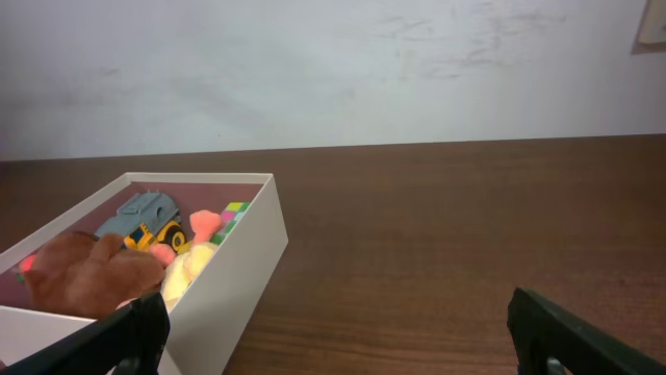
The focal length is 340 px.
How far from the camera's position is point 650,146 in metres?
0.51

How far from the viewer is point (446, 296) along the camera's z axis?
0.31 metres

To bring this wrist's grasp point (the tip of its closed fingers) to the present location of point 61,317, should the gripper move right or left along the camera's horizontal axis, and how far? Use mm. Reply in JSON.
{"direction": "left", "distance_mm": 150}

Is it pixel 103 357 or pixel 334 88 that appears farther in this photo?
pixel 334 88

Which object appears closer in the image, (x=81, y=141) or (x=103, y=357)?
(x=103, y=357)

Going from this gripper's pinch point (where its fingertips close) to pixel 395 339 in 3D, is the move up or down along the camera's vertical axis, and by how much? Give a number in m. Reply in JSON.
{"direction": "down", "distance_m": 0.090}

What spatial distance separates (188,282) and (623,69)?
65.3 centimetres

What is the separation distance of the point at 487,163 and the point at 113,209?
508mm

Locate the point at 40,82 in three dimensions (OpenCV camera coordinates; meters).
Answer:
(-0.576, -0.205, 0.664)

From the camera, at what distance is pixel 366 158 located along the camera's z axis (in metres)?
0.58

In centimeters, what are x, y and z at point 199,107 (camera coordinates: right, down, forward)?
(-24.9, -14.9, 64.1)

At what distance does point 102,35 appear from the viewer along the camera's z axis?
23.61 inches

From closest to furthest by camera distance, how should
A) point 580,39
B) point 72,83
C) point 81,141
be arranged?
point 580,39 < point 72,83 < point 81,141

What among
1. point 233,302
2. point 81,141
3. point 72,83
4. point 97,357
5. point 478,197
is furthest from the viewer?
point 81,141

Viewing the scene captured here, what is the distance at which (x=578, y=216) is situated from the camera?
1.256 feet

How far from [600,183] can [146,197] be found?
563 mm

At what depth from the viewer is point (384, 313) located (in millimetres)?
298

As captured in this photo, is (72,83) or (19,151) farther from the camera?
(19,151)

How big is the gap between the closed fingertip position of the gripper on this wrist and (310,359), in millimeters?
201

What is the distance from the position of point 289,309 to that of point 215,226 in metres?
0.11

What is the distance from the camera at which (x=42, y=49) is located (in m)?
0.63

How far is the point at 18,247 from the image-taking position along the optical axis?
11.54 inches

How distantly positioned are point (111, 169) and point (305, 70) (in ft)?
1.42

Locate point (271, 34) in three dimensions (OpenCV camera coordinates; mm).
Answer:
(-98, -251, 558)

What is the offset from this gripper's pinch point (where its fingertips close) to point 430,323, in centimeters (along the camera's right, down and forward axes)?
(8.5, 8.1, 18.9)

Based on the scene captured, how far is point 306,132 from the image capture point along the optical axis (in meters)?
0.63

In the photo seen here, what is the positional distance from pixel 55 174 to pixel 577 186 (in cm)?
90.4
